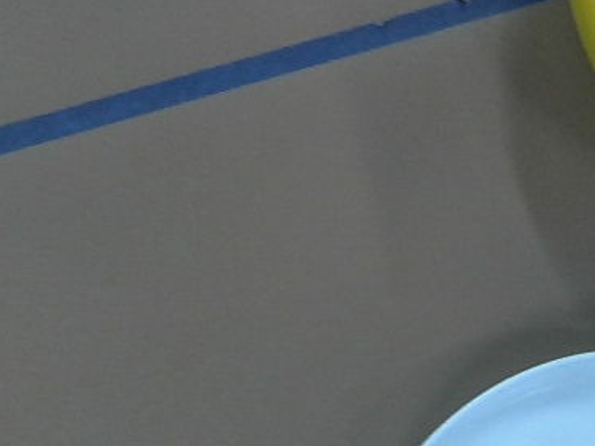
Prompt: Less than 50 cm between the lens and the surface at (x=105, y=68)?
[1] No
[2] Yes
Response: 2

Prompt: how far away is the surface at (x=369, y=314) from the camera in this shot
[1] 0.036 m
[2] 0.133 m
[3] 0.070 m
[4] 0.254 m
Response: 4

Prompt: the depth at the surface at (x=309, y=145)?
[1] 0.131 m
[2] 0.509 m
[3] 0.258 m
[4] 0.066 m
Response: 3

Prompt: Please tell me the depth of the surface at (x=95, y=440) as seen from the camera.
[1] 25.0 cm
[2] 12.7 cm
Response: 1

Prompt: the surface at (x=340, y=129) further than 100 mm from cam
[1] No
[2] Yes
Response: 2

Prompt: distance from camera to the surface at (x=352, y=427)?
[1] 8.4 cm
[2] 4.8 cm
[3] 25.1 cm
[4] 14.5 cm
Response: 3

